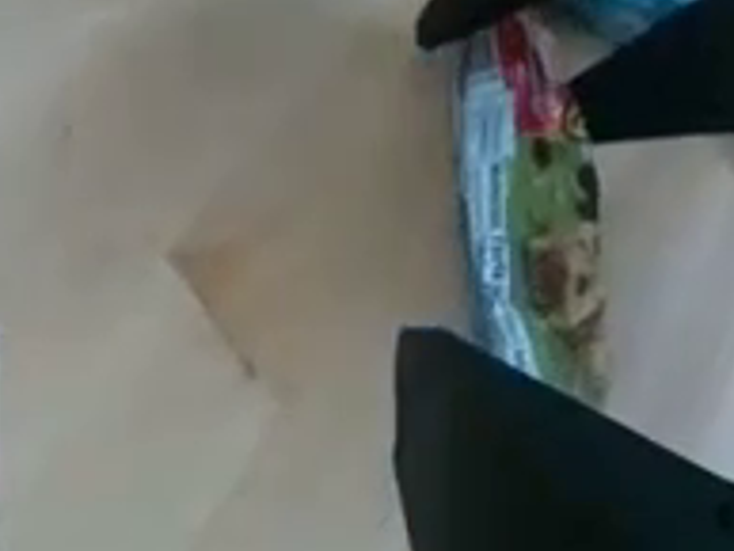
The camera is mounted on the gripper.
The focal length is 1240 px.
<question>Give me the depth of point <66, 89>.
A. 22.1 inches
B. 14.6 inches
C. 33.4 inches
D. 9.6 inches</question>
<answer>D.</answer>
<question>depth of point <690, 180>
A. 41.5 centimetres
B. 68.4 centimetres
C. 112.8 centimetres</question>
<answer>A.</answer>
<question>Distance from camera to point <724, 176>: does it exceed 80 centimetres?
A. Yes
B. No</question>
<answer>B.</answer>
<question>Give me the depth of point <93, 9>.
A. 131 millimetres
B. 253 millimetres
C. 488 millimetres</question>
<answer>B.</answer>
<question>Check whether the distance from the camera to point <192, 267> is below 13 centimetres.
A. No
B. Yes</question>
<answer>A.</answer>
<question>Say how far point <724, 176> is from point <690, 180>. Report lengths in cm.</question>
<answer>2.2 centimetres</answer>
